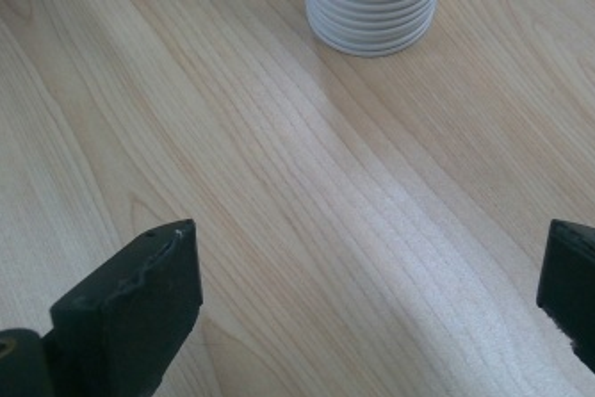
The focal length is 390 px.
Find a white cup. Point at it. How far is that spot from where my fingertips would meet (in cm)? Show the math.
Where the fingertips would meet: at (364, 235), depth: about 11.2 cm
White cup: at (367, 27), depth: about 19.2 cm
Forward = object depth - fingertip depth = 19.2 - 11.2 = 8.0 cm
Right of the fingertips: about 0.8 cm
Down from the fingertips: about -9.9 cm
Total distance = sqrt(forward^2 + right^2 + down^2) = sqrt(8.0^2 + 0.8^2 + (-9.9)^2) = 12.8 cm
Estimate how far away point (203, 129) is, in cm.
20.1
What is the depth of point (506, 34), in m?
0.21
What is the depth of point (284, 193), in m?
0.19
